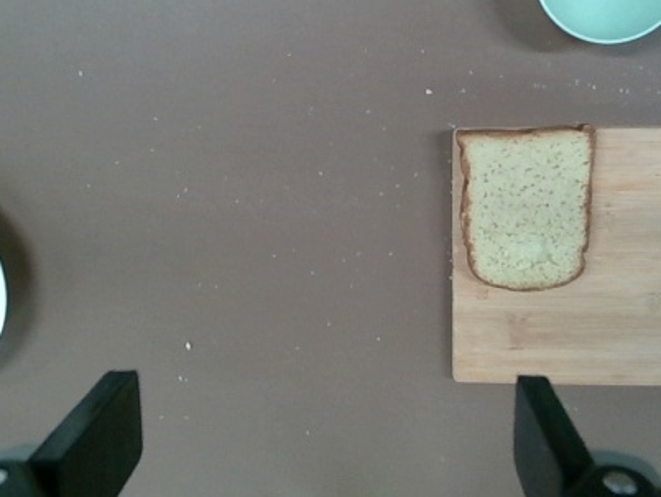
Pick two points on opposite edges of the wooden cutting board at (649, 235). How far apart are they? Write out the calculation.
Physical size ≈ 23.5 cm
Edge pixels: (649, 129), (649, 384)
Size in pixels = 384 − 129 = 255 px
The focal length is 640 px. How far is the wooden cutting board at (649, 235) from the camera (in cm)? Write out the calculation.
Depth = focal length × physical size ÷ size in pixels = 640 × 23.5 ÷ 255 = 59.0 cm
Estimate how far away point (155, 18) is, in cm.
57.0
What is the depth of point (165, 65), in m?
0.577
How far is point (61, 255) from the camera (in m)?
0.620
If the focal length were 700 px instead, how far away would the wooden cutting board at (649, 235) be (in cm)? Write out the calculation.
Depth = focal length × physical size ÷ size in pixels = 700 × 23.5 ÷ 255 = 64.5 cm
